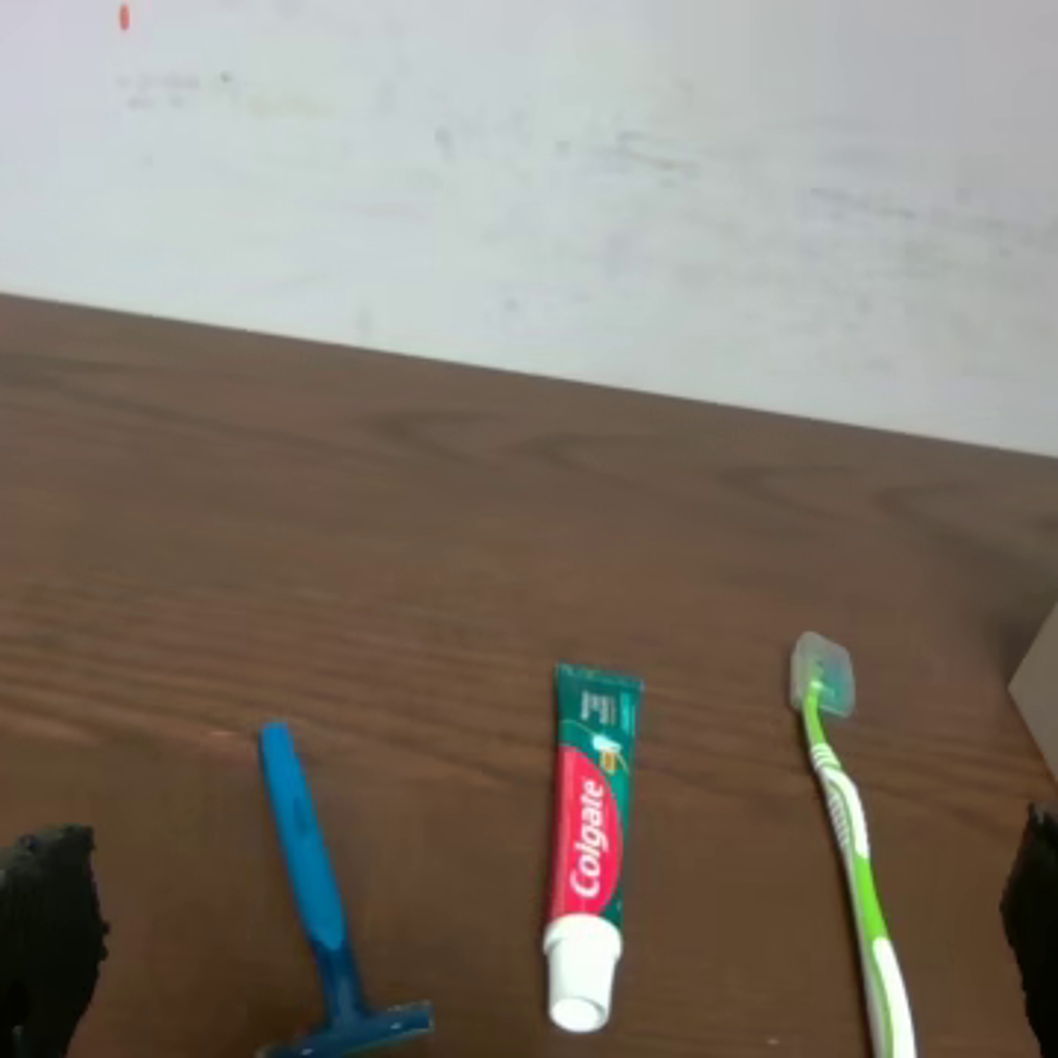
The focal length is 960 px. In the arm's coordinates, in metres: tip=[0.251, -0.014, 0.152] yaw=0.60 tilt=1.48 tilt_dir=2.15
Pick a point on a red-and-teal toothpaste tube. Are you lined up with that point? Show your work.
Red-and-teal toothpaste tube: at (598, 695)
Where the gripper would land, going straight down: below the image
Offset right in the image ≈ 0.054 m
Offset up in the image ≈ 0.206 m
Image right, in the arm's axes = (cos(yaw), sin(yaw)) = (cos(0.60), sin(0.60)) = (0.825, 0.565)
Image up, in the arm's axes = (-sin(yaw), cos(yaw)) = (-0.565, 0.825)
Move = offset right × image right + offset up × image up = 0.054 × (0.825, 0.565) + 0.206 × (-0.565, 0.825) = (-0.072, 0.200) m
Goal = tip + move = (0.251, -0.014) + (-0.072, 0.200) = (0.179, 0.186) m
Distance to move = √((-0.072)² + 0.200²) = 0.213 m
Lined up (within 0.02 m)? 0.213 ≥ 0.02, so no
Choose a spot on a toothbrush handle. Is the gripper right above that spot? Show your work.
Toothbrush handle: at (871, 938)
Where the gripper would land, going straight down: below the image
Offset right in the image ≈ 0.133 m
Offset up in the image ≈ 0.115 m
Image right, in the arm's axes = (cos(yaw), sin(yaw)) = (cos(0.60), sin(0.60)) = (0.825, 0.565)
Image up, in the arm's axes = (-sin(yaw), cos(yaw)) = (-0.565, 0.825)
Move = offset right × image right + offset up × image up = 0.133 × (0.825, 0.565) + 0.115 × (-0.565, 0.825) = (0.045, 0.170) m
Goal = tip + move = (0.251, -0.014) + (0.045, 0.170) = (0.296, 0.156) m
Distance to move = √(0.045² + 0.170²) = 0.176 m
Lined up (within 0.02 m)? 0.176 ≥ 0.02, so no
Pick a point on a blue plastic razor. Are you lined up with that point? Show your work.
Blue plastic razor: at (324, 909)
Where the gripper would land, going straight down: below the image
Offset right in the image ≈ -0.027 m
Offset up in the image ≈ 0.103 m
Image right, in the arm's axes = (cos(yaw), sin(yaw)) = (cos(0.60), sin(0.60)) = (0.825, 0.565)
Image up, in the arm's axes = (-sin(yaw), cos(yaw)) = (-0.565, 0.825)
Move = offset right × image right + offset up × image up = -0.027 × (0.825, 0.565) + 0.103 × (-0.565, 0.825) = (-0.080, 0.070) m
Goal = tip + move = (0.251, -0.014) + (-0.080, 0.070) = (0.171, 0.056) m
Distance to move = √((-0.080)² + 0.070²) = 0.106 m
Lined up (within 0.02 m)? 0.106 ≥ 0.02, so no
